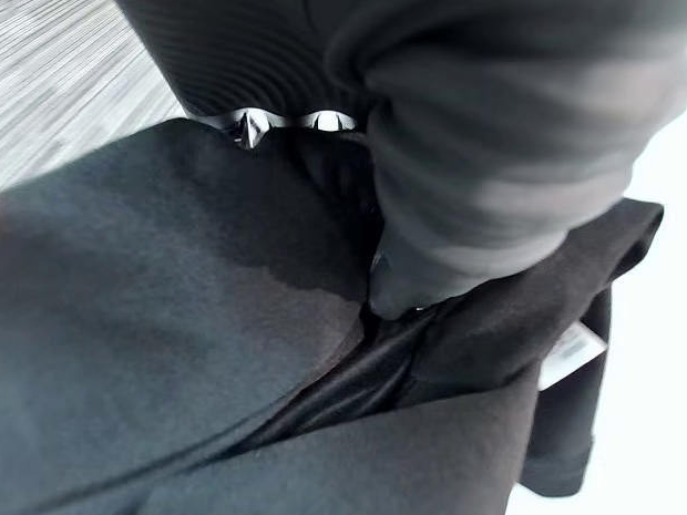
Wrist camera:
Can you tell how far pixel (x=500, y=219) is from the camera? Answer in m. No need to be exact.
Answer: 0.06 meters
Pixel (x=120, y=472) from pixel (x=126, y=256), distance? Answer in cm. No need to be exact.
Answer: 5 centimeters
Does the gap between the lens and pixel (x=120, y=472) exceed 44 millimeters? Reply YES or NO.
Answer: YES
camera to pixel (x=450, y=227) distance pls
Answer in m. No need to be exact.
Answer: 0.07 meters
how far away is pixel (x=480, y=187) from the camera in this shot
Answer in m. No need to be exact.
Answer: 0.06 meters
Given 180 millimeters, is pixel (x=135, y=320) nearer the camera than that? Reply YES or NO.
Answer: YES
